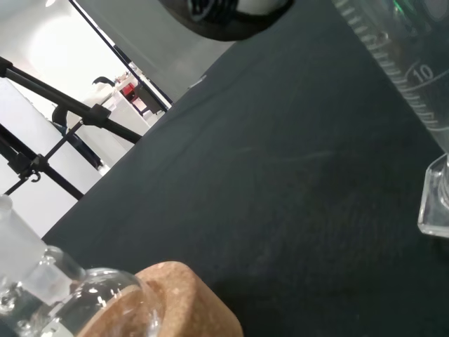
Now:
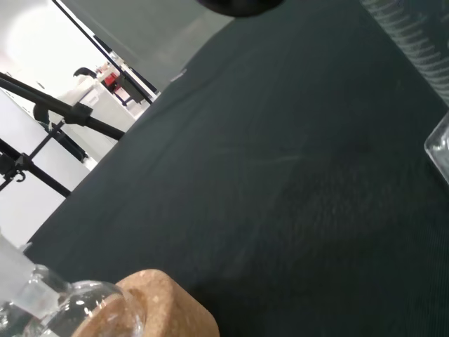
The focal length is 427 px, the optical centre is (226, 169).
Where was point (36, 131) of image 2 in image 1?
[53, 135]
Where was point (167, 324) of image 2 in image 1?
[188, 318]
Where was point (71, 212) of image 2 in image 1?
[85, 212]
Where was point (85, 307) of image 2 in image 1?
[98, 295]
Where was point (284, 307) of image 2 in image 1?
[318, 307]
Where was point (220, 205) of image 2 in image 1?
[243, 202]
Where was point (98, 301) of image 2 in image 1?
[113, 290]
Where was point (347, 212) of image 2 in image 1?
[389, 207]
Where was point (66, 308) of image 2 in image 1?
[78, 295]
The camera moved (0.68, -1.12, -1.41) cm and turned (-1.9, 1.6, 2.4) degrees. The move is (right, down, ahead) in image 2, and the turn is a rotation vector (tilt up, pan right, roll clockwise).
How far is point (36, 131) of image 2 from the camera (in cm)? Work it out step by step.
Match in image 1: (53, 135)
Lens distortion: small
With the camera's turn undone = (53, 135) rotated by (1.9, -1.6, -2.4) degrees = (37, 128)
Parallax in y = 128 - 131 = -3 px, too small to triangulate
Estimated depth ~ 264.2 cm
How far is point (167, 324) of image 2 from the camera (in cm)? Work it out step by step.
Match in image 1: (188, 318)
Lens distortion: small
With the camera's turn undone = (188, 318) rotated by (1.9, -1.6, -2.4) degrees = (182, 304)
Parallax in y = 304 - 324 = -20 px
Pixels from centre = 304 - 169 = 135 px
Depth = (focal length * move down - pixels from centre * move ahead) / parallax = (427 * (-1.12) - 135 * (-1.41)) / (-20) = (-478.24 - (-190.35)) / (-20) = -287.89 / (-20) = 14.4 cm
